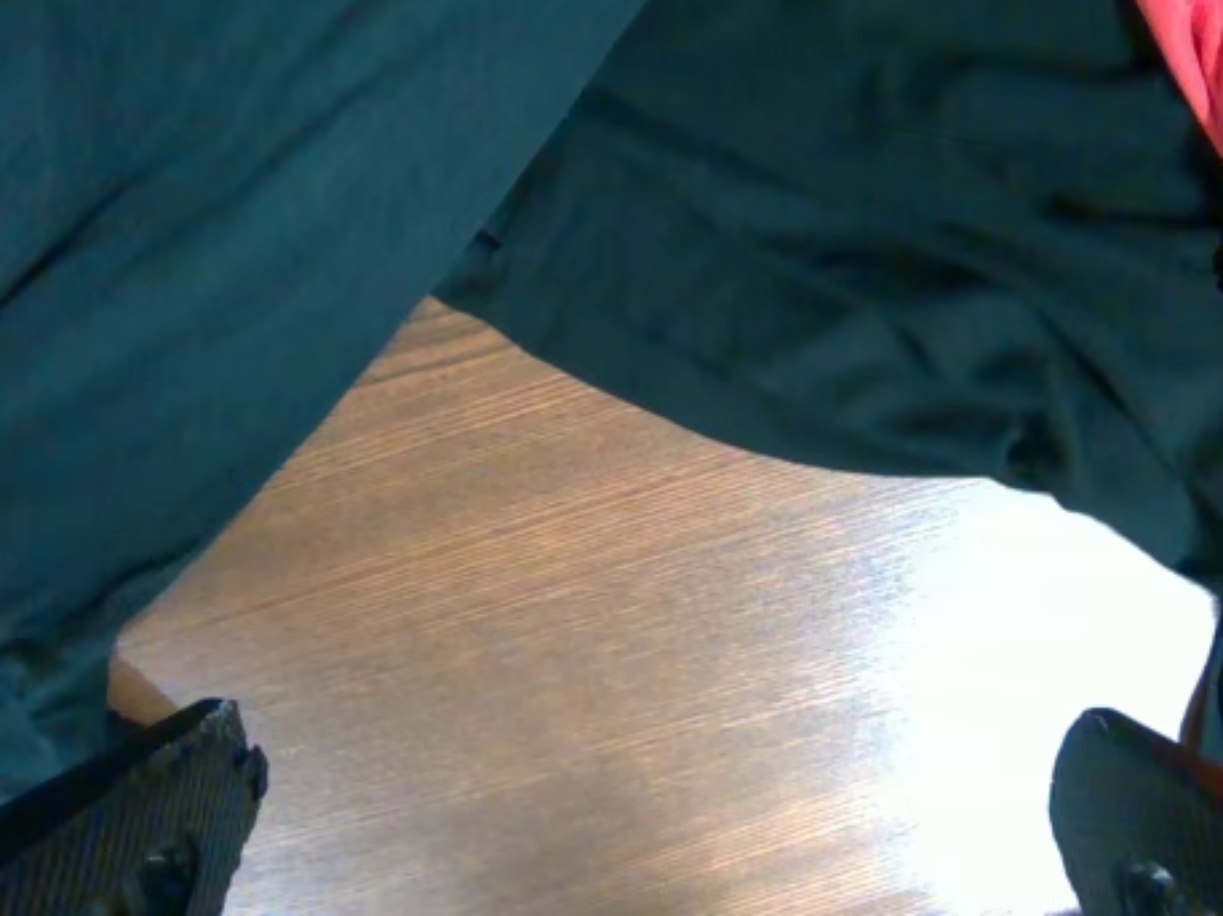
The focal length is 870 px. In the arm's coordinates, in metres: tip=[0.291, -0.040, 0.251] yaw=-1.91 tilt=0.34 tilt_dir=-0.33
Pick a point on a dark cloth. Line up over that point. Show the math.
Dark cloth: pixel (164, 156)
Going straight down, the gripper lands at: (657, 460)
Error right in the picture ≈ -0.197 m
Error up in the picture ≈ 0.122 m
Picture right, in the arm's axes = (cos(yaw), sin(yaw)) = (cos(-1.91), sin(-1.91)) = (-0.333, -0.943)
Picture up, in the arm's axes = (-sin(yaw), cos(yaw)) = (0.943, -0.333)
Move = error right × picture right + error up × picture up = -0.197 × (-0.333, -0.943) + 0.122 × (0.943, -0.333) = (0.181, 0.145) m
Target = tip + move = (0.291, -0.040) + (0.181, 0.145) = (0.472, 0.105) m
Distance to move = √(0.181² + 0.145²) = 0.232 m
Lined up before moving (within 0.02 m)? 0.232 ≥ 0.02, so no
